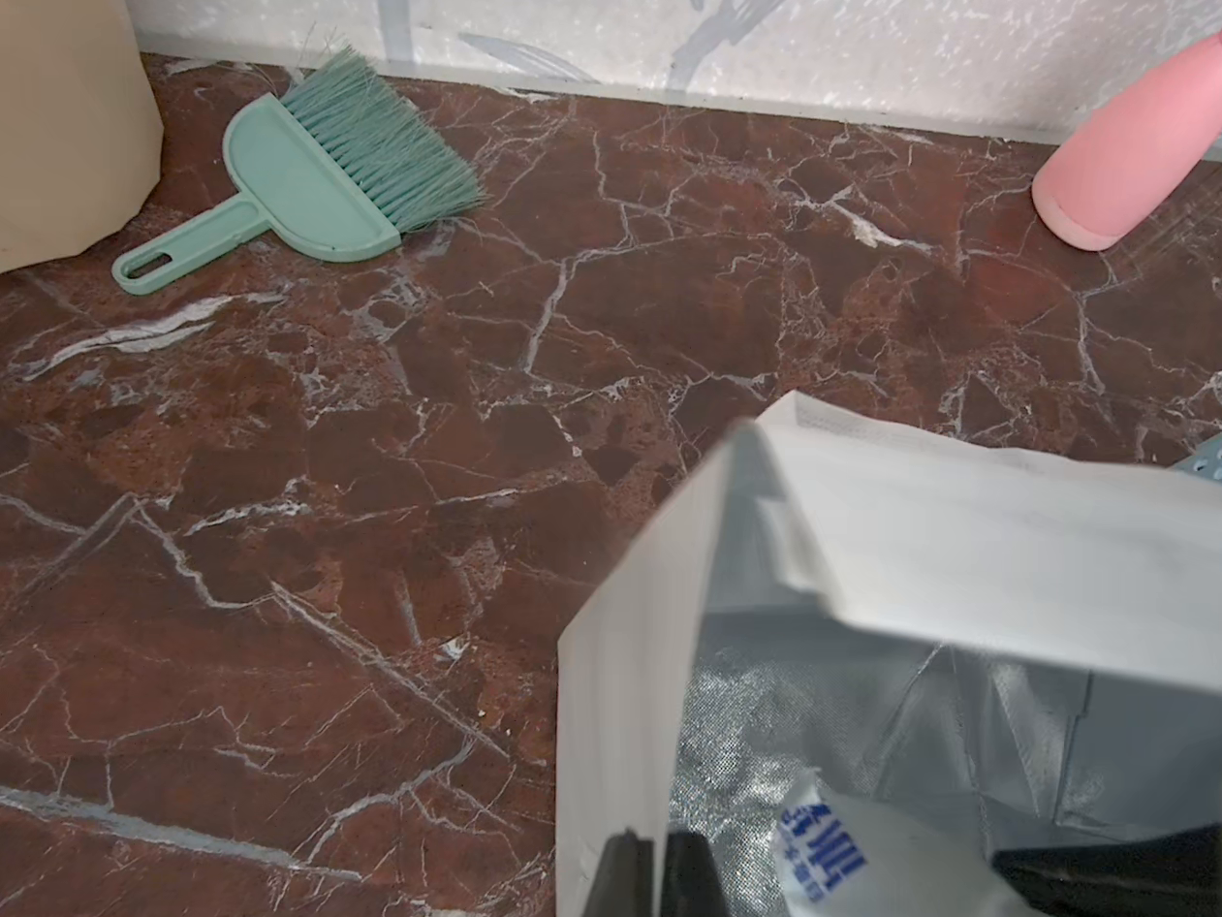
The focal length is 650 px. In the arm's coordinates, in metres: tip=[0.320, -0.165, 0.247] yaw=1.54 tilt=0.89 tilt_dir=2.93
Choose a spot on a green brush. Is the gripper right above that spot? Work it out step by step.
Green brush: at (341, 169)
Going straight down, the gripper lands at: (545, 813)
Offset right in the image: about -0.145 m
Offset up in the image: about 0.332 m
Image right, in the arm's axes = (cos(yaw), sin(yaw)) = (cos(1.54), sin(1.54)) = (0.031, 1.000)
Image up, in the arm's axes = (-sin(yaw), cos(yaw)) = (-1.000, 0.031)
Move = offset right * image right + offset up * image up = -0.145 * (0.031, 1.000) + 0.332 * (-1.000, 0.031) = (-0.336, -0.135) m
Target = tip + move = (0.320, -0.165) + (-0.336, -0.135) = (-0.016, -0.300) m
Length of the move = sqrt((-0.336)^2 + (-0.135)^2) = 0.362 m
Lined up (within 0.02 m)? 0.362 >= 0.02, so no
